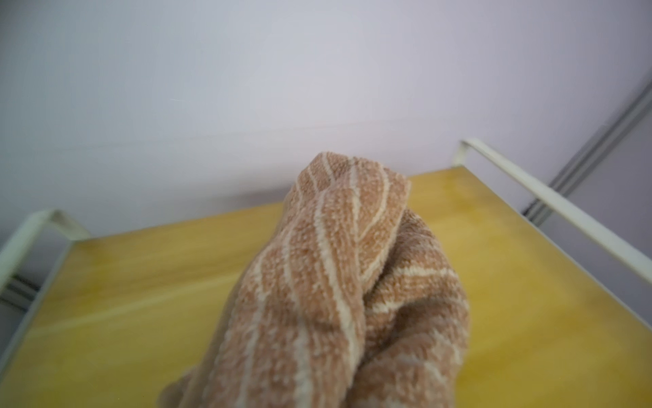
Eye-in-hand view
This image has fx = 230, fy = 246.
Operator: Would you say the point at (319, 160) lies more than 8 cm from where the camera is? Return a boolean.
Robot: true
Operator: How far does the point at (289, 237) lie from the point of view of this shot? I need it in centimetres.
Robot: 7.1 cm
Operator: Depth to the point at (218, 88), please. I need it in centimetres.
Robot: 30.2 cm
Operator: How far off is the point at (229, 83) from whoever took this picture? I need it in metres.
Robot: 0.300 m
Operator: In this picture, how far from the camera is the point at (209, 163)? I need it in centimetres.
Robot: 36.6 cm
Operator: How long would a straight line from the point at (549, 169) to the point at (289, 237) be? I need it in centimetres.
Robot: 69.2 cm
